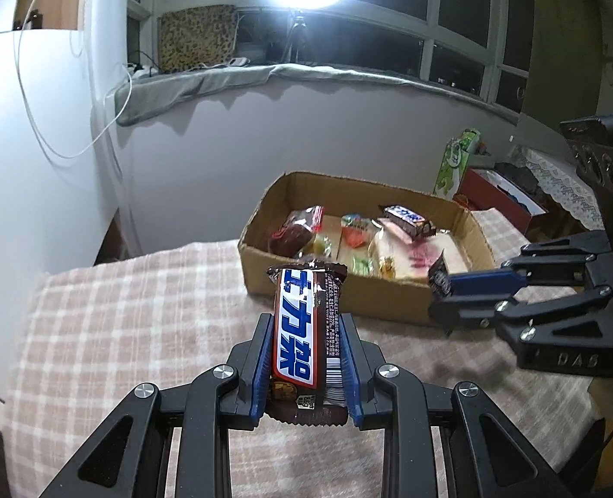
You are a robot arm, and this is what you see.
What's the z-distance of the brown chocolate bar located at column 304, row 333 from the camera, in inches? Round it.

4 inches.

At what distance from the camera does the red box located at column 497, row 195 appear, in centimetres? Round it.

69 centimetres.

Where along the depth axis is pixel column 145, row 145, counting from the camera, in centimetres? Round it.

56 centimetres.

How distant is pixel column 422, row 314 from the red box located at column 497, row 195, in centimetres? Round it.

72 centimetres.

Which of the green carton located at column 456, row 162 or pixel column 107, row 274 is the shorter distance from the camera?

Pixel column 107, row 274.

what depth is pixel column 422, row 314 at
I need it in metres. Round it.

0.23 metres.

